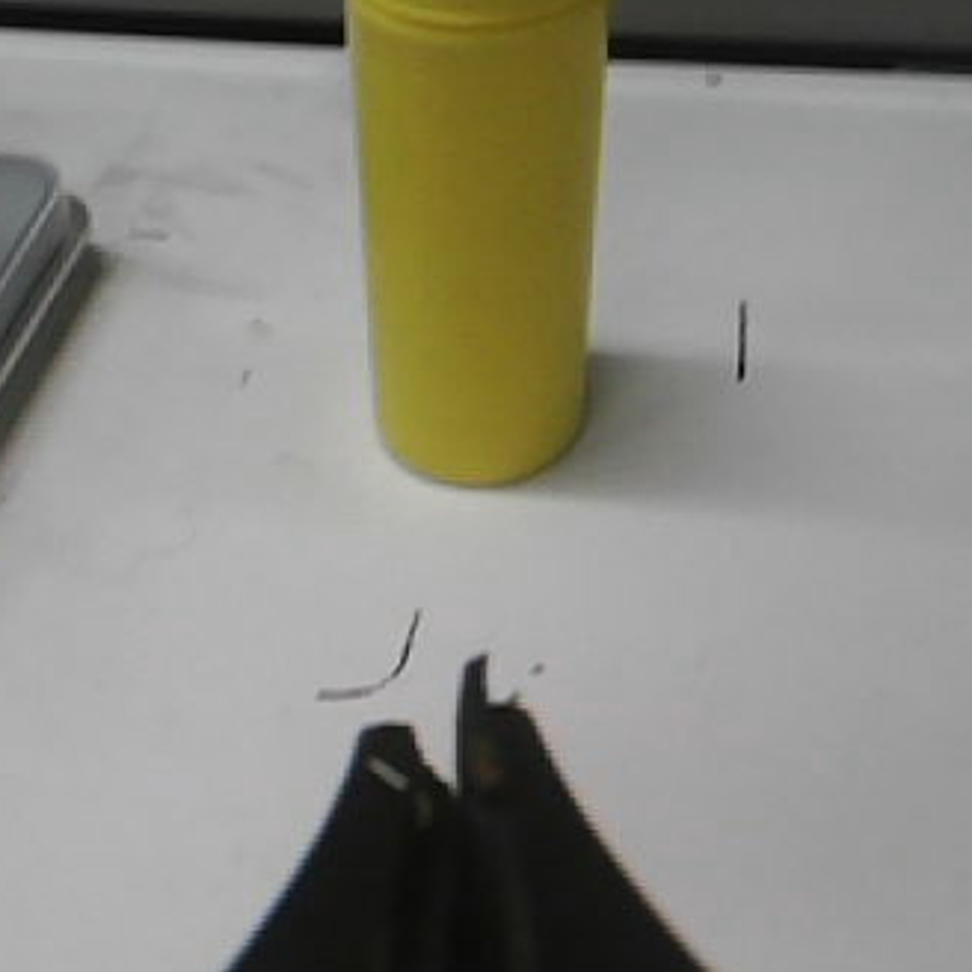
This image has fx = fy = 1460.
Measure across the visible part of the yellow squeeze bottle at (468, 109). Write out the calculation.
Actual span ≈ 5.9 cm
Endpoints: (357, 97), (599, 124)
Span in the image = √((599 − 357)² + (124 − 97)²) = 244 px
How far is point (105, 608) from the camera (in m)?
0.395
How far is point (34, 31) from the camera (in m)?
0.636
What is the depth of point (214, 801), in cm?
35.0
